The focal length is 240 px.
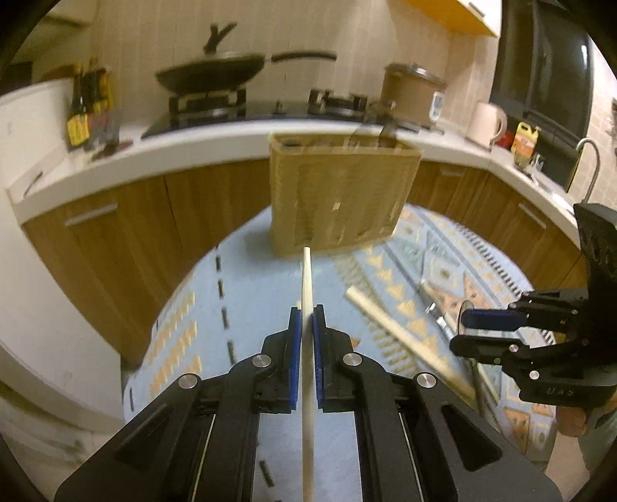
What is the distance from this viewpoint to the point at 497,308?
26.3cm

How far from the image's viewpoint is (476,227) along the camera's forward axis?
0.817 metres

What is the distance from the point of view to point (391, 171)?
0.253m

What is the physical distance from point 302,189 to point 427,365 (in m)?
0.226

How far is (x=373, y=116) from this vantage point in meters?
0.637

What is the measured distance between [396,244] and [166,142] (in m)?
0.410

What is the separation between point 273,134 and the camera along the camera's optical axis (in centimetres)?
24.0

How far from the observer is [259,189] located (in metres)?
0.446

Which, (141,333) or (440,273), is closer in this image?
(440,273)

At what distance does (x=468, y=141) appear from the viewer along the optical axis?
0.860 metres

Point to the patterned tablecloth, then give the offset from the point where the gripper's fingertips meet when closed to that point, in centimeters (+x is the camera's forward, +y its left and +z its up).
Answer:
[185,328], offset (8.7, 12.8, -4.2)

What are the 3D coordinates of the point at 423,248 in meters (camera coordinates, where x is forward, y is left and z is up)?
(0.340, -0.180, 0.011)

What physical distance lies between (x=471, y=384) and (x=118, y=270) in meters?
0.662

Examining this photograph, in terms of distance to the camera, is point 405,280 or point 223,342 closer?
point 223,342

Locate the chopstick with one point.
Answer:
(307,386)

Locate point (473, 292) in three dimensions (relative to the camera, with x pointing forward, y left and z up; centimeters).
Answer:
(28.2, -24.2, -5.4)

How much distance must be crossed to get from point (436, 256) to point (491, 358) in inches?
9.68

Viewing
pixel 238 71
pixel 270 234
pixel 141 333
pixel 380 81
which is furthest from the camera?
pixel 380 81

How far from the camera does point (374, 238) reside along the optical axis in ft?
1.083
